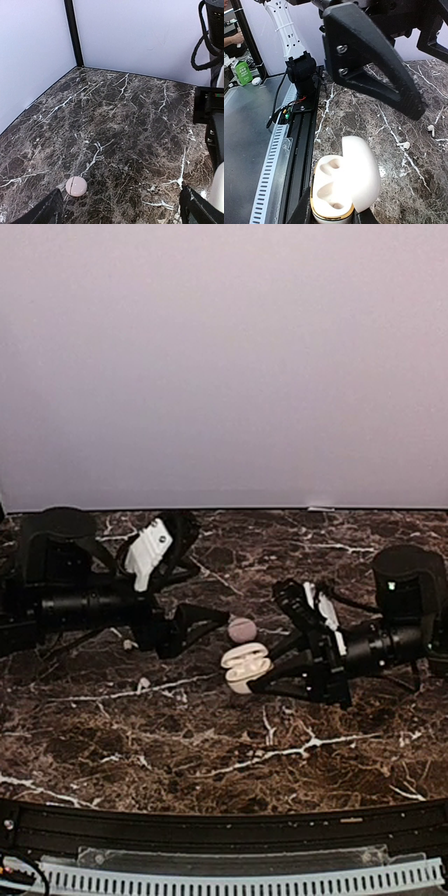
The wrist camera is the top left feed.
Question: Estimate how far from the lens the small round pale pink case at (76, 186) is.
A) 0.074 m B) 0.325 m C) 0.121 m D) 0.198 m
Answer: B

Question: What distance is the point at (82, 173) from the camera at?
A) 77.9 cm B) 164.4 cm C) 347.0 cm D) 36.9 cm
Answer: D

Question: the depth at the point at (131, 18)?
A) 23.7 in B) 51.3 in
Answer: A

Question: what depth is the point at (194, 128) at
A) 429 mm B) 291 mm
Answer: A

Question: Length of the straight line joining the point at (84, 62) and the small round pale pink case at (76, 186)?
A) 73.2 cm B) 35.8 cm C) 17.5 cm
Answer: A

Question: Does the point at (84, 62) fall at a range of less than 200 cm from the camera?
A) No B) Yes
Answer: B

